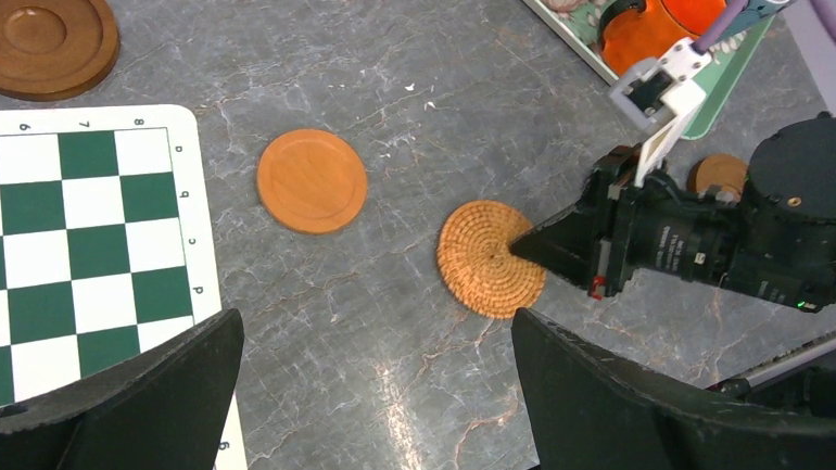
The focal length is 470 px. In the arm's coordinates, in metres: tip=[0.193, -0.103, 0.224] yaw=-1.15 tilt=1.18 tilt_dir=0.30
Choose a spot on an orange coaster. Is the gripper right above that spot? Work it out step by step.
Orange coaster: pixel (309, 168)
Where the gripper would land: (299, 364)
Error right in the image ≈ 0.001 m
Error up in the image ≈ 0.156 m
Image right, in the arm's axes = (cos(yaw), sin(yaw)) = (cos(-1.15), sin(-1.15)) = (0.408, -0.913)
Image up, in the arm's axes = (-sin(yaw), cos(yaw)) = (0.913, 0.408)
Move = error right × image right + error up × image up = 0.001 × (0.408, -0.913) + 0.156 × (0.913, 0.408) = (0.143, 0.063) m
New position = tip + move = (0.193, -0.103) + (0.143, 0.063) = (0.336, -0.040) m
Length of the move = √(0.143² + 0.063²) = 0.156 m
Lined up (within 0.02 m)? 0.156 ≥ 0.02, so no
